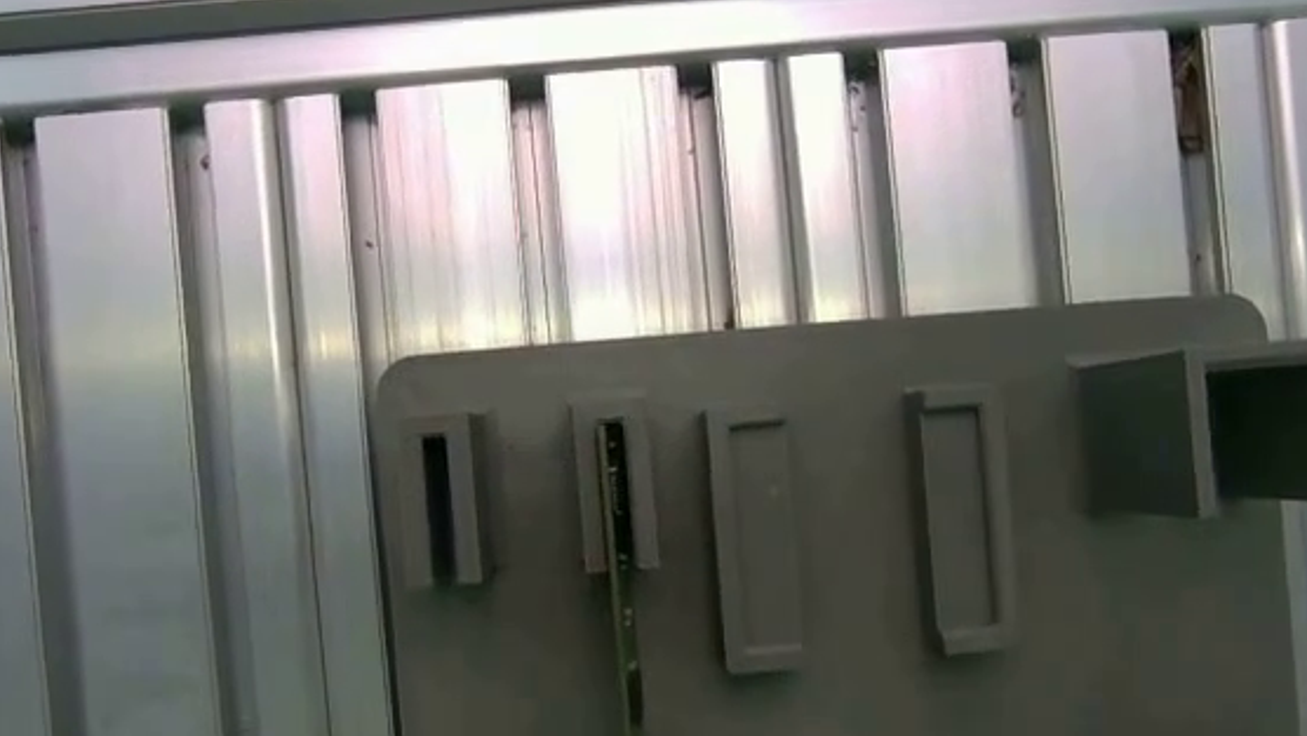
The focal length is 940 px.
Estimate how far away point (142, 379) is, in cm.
21.5
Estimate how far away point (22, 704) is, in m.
0.213
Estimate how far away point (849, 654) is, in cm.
21.0
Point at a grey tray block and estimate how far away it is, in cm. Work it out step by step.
Location: (955, 424)
Edges: (952, 388), (974, 653)
Span in pixels = sqrt((974 - 952)^2 + (653 - 388)^2) = 266 px
Real span ≈ 5.7 cm
Depth = focal length * real span / span in pixels = 940 * 5.7 / 266 = 20.1 cm
